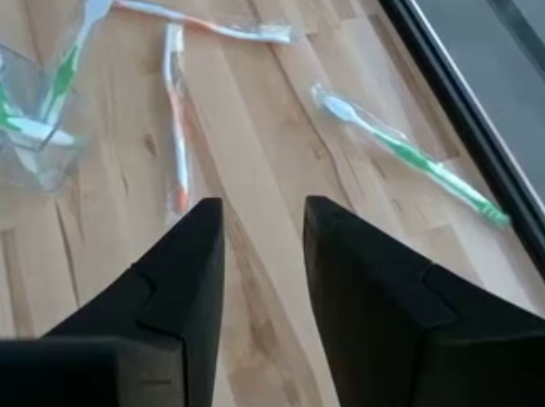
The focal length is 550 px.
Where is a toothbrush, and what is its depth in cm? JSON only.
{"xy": [331, 103], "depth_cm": 49.6}
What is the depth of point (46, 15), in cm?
51.2
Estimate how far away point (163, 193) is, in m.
0.44
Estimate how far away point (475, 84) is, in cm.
163.3
